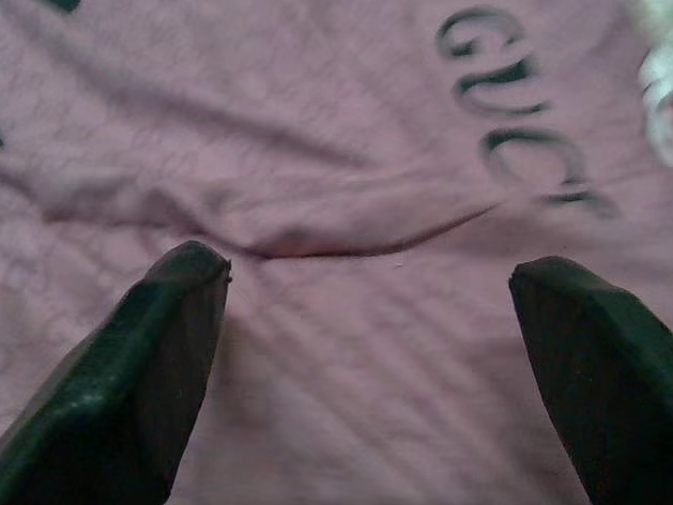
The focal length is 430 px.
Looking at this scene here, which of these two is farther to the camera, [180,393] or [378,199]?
[378,199]

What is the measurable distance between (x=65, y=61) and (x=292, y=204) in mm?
150

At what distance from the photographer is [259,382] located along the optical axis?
116 millimetres

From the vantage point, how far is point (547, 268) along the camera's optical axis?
9.0 centimetres

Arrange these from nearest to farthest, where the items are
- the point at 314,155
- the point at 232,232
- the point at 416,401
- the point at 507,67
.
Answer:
the point at 416,401, the point at 232,232, the point at 314,155, the point at 507,67

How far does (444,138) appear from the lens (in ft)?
0.672

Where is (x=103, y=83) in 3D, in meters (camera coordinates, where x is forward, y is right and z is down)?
(0.203, -0.109, -0.079)

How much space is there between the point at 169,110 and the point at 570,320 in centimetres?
18.3

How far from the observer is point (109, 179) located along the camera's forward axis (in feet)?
0.503

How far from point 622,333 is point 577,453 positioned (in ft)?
0.082

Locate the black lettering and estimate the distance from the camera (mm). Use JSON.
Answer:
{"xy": [511, 74], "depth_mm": 231}

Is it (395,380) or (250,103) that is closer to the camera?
(395,380)

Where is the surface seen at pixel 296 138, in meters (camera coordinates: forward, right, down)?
(0.191, -0.017, -0.050)

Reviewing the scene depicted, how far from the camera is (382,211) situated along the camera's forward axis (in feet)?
0.511

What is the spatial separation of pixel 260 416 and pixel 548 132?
17.8 centimetres

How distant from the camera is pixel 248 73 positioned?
8.86 inches

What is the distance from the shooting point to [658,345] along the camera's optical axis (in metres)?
0.062

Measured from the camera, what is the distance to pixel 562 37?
0.806 ft
